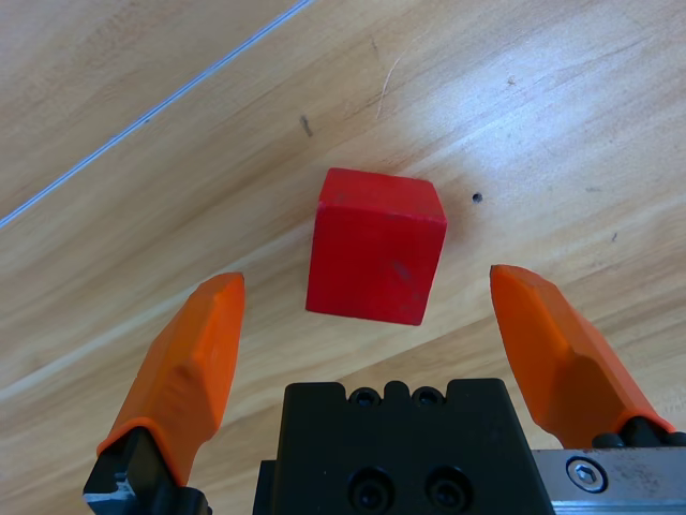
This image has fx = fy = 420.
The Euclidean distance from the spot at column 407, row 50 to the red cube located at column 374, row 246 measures 7 centimetres.
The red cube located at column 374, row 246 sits 13 centimetres from the camera.
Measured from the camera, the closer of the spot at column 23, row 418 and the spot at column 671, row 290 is the spot at column 671, row 290.
